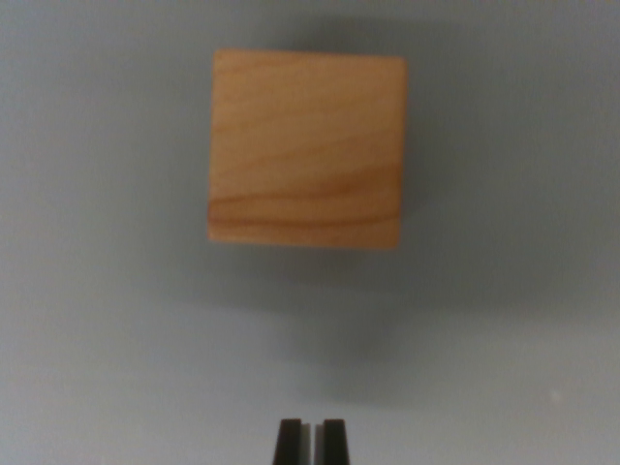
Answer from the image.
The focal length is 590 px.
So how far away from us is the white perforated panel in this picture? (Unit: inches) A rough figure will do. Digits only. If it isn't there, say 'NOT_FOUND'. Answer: NOT_FOUND
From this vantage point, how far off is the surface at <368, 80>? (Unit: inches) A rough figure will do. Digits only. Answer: 5
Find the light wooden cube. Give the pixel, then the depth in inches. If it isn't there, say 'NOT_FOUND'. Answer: <306, 149>, 5 in
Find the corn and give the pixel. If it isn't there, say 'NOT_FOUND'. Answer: NOT_FOUND
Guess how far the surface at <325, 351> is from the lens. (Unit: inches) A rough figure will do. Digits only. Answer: 7
